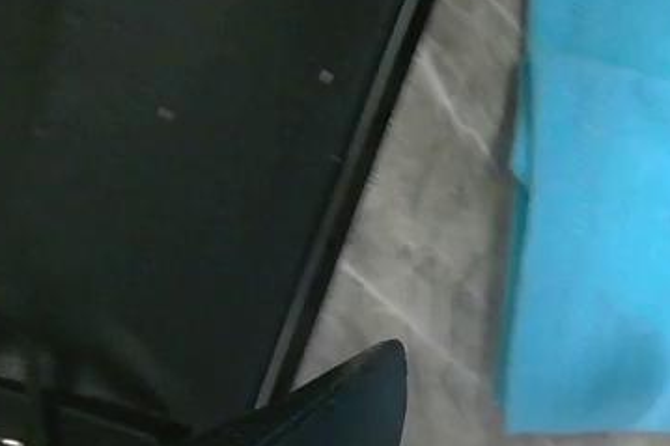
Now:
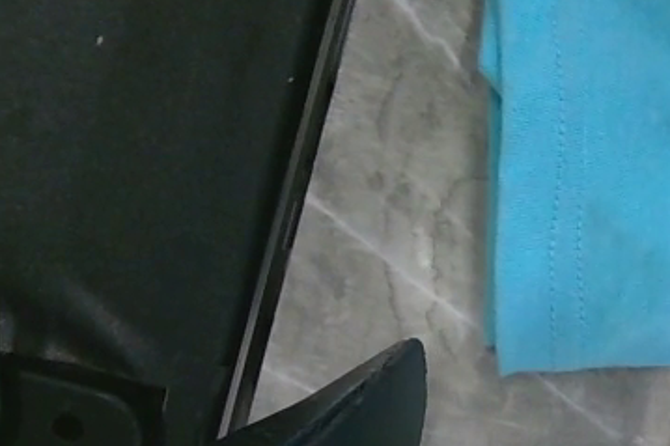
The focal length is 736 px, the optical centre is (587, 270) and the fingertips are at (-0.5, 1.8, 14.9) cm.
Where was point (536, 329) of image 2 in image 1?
[542, 393]
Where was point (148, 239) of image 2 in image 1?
[190, 291]
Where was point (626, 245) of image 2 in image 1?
[627, 327]
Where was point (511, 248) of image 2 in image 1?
[526, 324]
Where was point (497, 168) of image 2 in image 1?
[517, 250]
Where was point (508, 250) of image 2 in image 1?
[523, 326]
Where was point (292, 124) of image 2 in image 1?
[332, 196]
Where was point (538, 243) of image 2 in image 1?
[550, 319]
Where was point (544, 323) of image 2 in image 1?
[549, 389]
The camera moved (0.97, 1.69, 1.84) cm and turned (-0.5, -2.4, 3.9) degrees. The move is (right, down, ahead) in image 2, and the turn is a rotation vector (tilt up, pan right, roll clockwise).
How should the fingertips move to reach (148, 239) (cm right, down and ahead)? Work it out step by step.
Same point in image 1: (190, 291)
Lens distortion: small
With the camera's turn undone = (190, 291) rotated by (0.5, 2.4, -3.9) degrees = (231, 310)
Parallax in x = 231 - 148 = 83 px
Pixels from centre = 231 - 587 = -356 px
Depth = (focal length * move right - pixels from centre * move ahead) / parallax = (736 * 0.97 - (-356) * 1.84) / 83 = (713.92 - (-655.04)) / 83 = 1368.96 / 83 = 16.5 cm
Right of the camera ≈ -10.0 cm
Down from the camera ≈ -0.7 cm
Offset = (right, down, depth) - fingertips = (-10.0, -0.7, 16.5) - (-0.5, 1.8, 14.9) = (-9.5, -2.5, 1.6) cm
Would closing now pinch that exact spot? no
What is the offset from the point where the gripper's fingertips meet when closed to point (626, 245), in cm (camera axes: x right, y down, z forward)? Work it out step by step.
Same point in image 1: (627, 327)
Lens distortion: small
With the camera's turn undone = (627, 327) rotated by (0.5, 2.4, -3.9) degrees = (662, 317)
Parallax in y = 317 - 245 = 72 px
Pixels from centre = 317 - 270 = 47 px
Depth = (focal length * move down - pixels from centre * move ahead) / parallax = (736 * 1.69 - 47 * 1.84) / 72 = (1243.84 - 86.48) / 72 = 1157.36 / 72 = 16.1 cm
Right of the camera = (x - centre x) * depth / focal length = (626 - 587) * 16.1 / 736 = 0.9 cm
Down from the camera = (y - centre y) * depth / focal length = (245 - 270) * 16.1 / 736 = -0.5 cm
Offset = (right, down, depth) - fingertips = (0.9, -0.5, 16.1) - (-0.5, 1.8, 14.9) = (1.4, -2.3, 1.2) cm
Would closing now pinch that exact spot? no
